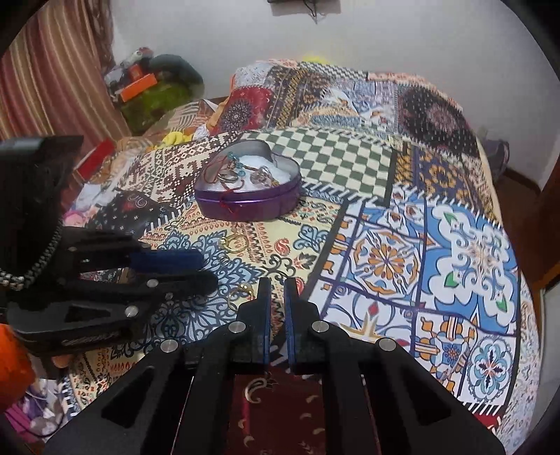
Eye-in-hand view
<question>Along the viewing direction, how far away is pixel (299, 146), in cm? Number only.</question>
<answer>26.0</answer>
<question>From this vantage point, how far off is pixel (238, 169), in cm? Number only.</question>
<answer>21.3</answer>
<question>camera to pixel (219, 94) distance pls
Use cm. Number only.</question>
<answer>143.9</answer>
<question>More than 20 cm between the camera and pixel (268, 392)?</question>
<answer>no</answer>
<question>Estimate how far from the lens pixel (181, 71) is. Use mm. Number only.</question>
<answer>1179</answer>
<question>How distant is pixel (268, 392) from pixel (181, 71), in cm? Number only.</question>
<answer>181.5</answer>
